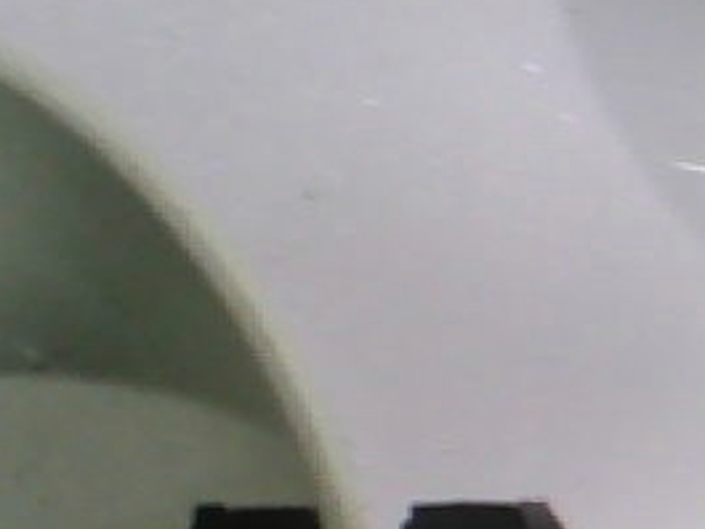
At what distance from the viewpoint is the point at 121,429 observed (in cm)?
17.5

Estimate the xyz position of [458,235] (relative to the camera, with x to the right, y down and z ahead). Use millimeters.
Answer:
(17, -5, 213)

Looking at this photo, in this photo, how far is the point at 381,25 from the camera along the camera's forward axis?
218 millimetres

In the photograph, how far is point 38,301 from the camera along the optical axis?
0.168 m

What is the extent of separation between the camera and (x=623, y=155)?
213 mm

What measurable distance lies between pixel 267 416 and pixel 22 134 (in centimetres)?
6.2

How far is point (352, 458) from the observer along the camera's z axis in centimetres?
20.8

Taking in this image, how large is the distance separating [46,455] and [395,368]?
6.0 cm

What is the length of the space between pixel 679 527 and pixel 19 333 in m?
0.105

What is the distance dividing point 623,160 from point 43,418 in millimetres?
101

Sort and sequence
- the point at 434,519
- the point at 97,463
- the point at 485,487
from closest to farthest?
1. the point at 434,519
2. the point at 97,463
3. the point at 485,487

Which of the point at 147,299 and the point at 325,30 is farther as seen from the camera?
the point at 325,30

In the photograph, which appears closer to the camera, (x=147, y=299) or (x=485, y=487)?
(x=147, y=299)

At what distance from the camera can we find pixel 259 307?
208 mm

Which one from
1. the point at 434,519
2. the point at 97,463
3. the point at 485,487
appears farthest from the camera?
the point at 485,487

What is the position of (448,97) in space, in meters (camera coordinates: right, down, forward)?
(0.016, -0.028, 0.216)

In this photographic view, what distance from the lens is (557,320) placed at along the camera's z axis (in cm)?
21.0

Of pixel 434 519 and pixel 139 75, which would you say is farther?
pixel 139 75

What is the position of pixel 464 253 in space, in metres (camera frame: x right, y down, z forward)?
(0.018, -0.002, 0.212)

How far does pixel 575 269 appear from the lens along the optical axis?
0.693ft

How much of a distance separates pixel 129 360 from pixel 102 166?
0.148 feet

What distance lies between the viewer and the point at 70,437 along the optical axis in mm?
174

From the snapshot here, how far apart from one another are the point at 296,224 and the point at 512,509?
10.9cm
